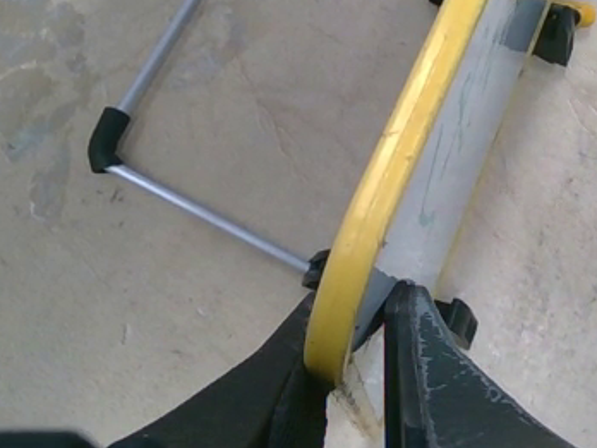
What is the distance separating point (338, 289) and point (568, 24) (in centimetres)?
30.6

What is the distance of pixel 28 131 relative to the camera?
30.6 centimetres

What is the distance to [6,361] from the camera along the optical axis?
289mm

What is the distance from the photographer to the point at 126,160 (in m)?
0.310

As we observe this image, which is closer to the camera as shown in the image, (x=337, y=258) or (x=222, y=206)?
(x=337, y=258)

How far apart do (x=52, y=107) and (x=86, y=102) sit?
0.043 feet

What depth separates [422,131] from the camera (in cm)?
9.7

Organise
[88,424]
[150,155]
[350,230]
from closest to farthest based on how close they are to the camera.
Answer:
[350,230] → [88,424] → [150,155]

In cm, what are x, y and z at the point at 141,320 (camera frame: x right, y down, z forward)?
(-5.9, 3.7, 29.9)

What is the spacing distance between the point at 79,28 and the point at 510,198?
202 mm

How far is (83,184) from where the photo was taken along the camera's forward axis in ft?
1.002

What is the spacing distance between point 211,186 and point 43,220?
2.54 inches

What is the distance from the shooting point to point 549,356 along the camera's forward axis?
321mm

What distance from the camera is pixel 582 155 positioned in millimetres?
344

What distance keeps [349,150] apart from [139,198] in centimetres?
9.0

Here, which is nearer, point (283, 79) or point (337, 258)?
point (337, 258)

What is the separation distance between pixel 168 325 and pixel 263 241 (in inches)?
1.93

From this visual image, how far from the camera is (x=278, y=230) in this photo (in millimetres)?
313

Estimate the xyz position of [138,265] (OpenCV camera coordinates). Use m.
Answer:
(-0.062, 0.016, 0.302)

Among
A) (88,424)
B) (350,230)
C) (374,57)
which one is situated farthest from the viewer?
(374,57)

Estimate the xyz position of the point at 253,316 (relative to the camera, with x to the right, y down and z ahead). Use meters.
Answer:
(-0.017, 0.037, 0.305)

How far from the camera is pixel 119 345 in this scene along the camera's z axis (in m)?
0.296

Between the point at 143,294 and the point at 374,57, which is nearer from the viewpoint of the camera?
the point at 143,294
